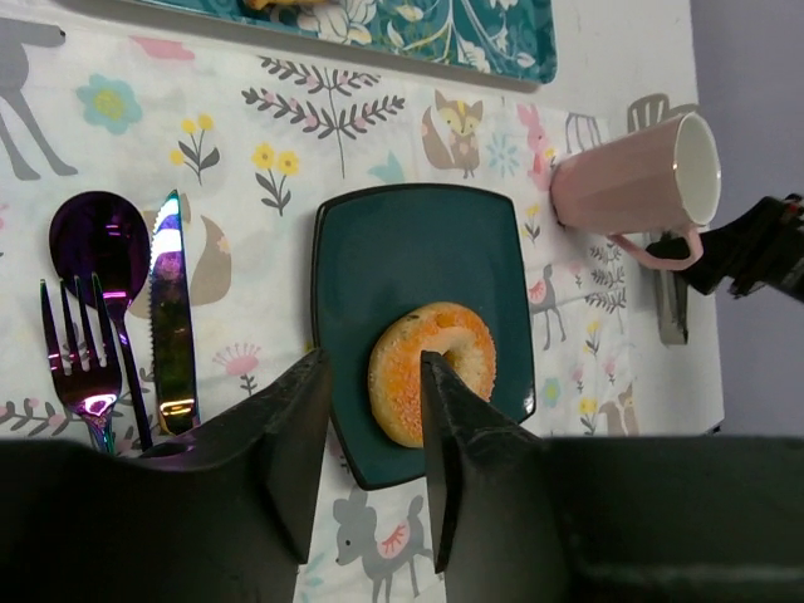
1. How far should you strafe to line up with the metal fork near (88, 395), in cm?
left 13.1 centimetres
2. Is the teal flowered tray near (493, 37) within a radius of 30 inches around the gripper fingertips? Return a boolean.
true
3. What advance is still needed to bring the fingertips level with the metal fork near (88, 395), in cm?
approximately 2.5 centimetres
